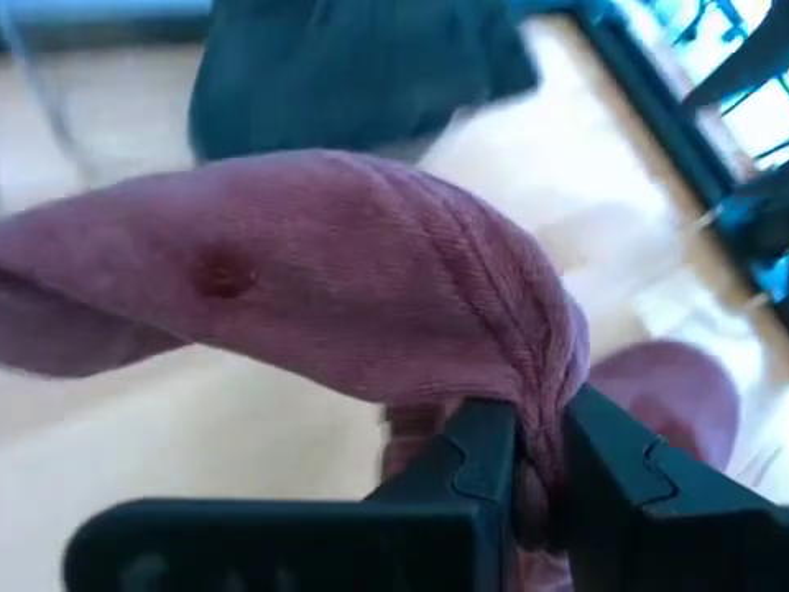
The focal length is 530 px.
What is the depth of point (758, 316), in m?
0.586
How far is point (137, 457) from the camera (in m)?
0.288
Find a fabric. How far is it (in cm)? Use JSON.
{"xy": [350, 74], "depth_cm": 31.7}
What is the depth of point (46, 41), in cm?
35.5
